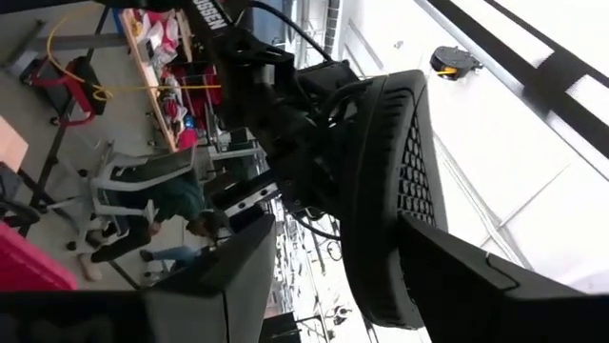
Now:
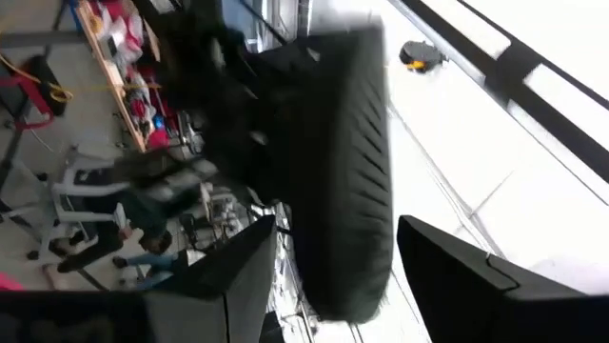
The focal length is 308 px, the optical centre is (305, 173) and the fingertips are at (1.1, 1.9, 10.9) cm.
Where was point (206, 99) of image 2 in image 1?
[265, 121]
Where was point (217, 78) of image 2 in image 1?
[269, 99]
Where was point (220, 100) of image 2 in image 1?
[275, 122]
